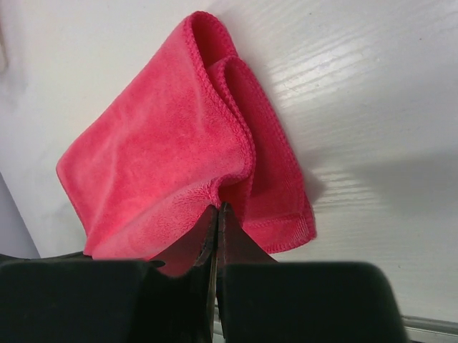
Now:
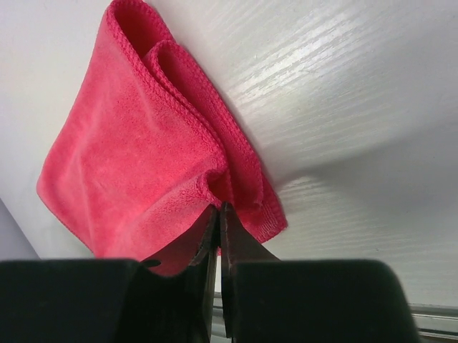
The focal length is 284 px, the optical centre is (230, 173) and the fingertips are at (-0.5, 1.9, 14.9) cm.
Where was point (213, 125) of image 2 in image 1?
[256, 138]
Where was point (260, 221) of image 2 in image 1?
[294, 229]
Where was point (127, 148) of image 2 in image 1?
[167, 143]
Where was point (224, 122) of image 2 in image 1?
[276, 138]
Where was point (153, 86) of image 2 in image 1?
[209, 92]
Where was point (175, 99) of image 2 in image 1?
[227, 107]
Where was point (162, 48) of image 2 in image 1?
[228, 63]
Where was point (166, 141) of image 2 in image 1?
[208, 143]
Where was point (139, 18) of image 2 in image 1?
[211, 32]
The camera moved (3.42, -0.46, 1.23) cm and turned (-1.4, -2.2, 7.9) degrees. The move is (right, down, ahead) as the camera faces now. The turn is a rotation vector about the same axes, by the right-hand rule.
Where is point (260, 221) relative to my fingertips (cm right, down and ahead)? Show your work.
Match in image 1: (294, 229)
Lens distortion: small
With the camera's turn undone = (294, 229) rotated by (1.4, 2.2, -7.9) degrees = (312, 212)
Disparity in x = 312 − 260 = 52 px
Pixels from centre = 312 − 230 = 82 px
Depth = (focal length × move right − pixels from centre × move ahead) / disparity = (284 × 3.42 − 82 × 1.23) / 52 = (971.28 − 100.86) / 52 = 870.42 / 52 = 16.7 cm
Right of the camera = (x − centre x) × depth / focal length = (260 − 230) × 16.7 / 284 = 1.8 cm
Down from the camera = (y − centre y) × depth / focal length = (221 − 173) × 16.7 / 284 = 2.8 cm
From the fingertips = (right, down, depth) − fingertips = (1.8, 2.8, 16.7) − (-0.5, 1.9, 14.9) = (2.3, 0.9, 1.8) cm
Between the fingers? no
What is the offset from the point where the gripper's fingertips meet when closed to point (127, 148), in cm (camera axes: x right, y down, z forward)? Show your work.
Match in image 1: (167, 143)
Lens distortion: small
With the camera's turn undone = (167, 143) rotated by (1.4, 2.2, -7.9) degrees = (174, 144)
Disparity in x = 174 − 127 = 47 px
Pixels from centre = 174 − 230 = -56 px
Depth = (focal length × move right − pixels from centre × move ahead) / disparity = (284 × 3.42 − (-56) × 1.23) / 47 = (971.28 − (-68.88)) / 47 = 1040.16 / 47 = 22.1 cm
Right of the camera = (x − centre x) × depth / focal length = (127 − 230) × 22.1 / 284 = -8.0 cm
Down from the camera = (y − centre y) × depth / focal length = (148 − 173) × 22.1 / 284 = -1.9 cm
From the fingertips = (right, down, depth) − fingertips = (-8.0, -1.9, 22.1) − (-0.5, 1.9, 14.9) = (-7.5, -3.8, 7.2) cm
Between the fingers? no
